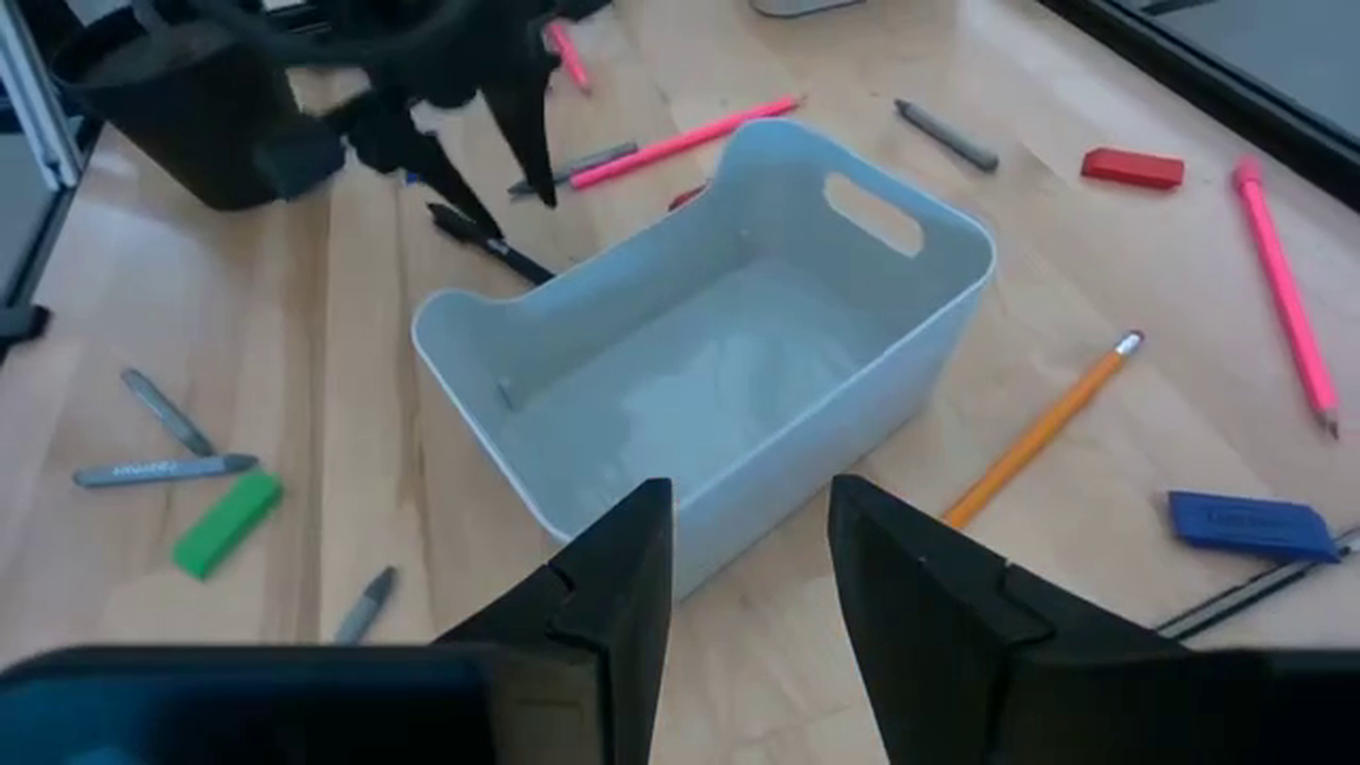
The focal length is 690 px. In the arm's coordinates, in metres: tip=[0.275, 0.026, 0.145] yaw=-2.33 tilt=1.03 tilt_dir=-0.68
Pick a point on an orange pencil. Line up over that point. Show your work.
Orange pencil: pixel (1046, 428)
Going straight down, the gripper lands at: (771, 724)
Offset right in the picture ≈ 0.125 m
Offset up in the picture ≈ 0.112 m
Picture right, in the arm's axes = (cos(yaw), sin(yaw)) = (cos(-2.33), sin(-2.33)) = (-0.688, -0.725)
Picture up, in the arm's axes = (-sin(yaw), cos(yaw)) = (0.725, -0.688)
Move = offset right × picture right + offset up × picture up = 0.125 × (-0.688, -0.725) + 0.112 × (0.725, -0.688) = (-0.005, -0.168) m
Target = tip + move = (0.275, 0.026) + (-0.005, -0.168) = (0.270, -0.142) m
Length of the move = √((-0.005)² + (-0.168)²) = 0.168 m
Lined up before the move (within 0.02 m)? 0.168 ≥ 0.02, so no
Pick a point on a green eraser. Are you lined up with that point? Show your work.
Green eraser: pixel (209, 540)
Going straight down, the gripper lands at: (771, 724)
Offset right in the picture ≈ -0.237 m
Offset up in the picture ≈ 0.074 m
Picture right, in the arm's axes = (cos(yaw), sin(yaw)) = (cos(-2.33), sin(-2.33)) = (-0.688, -0.725)
Picture up, in the arm's axes = (-sin(yaw), cos(yaw)) = (0.725, -0.688)
Move = offset right × picture right + offset up × picture up = -0.237 × (-0.688, -0.725) + 0.074 × (0.725, -0.688) = (0.217, 0.121) m
Target = tip + move = (0.275, 0.026) + (0.217, 0.121) = (0.492, 0.147) m
Length of the move = √(0.217² + 0.121²) = 0.248 m
Lined up (within 0.02 m)? 0.248 ≥ 0.02, so no
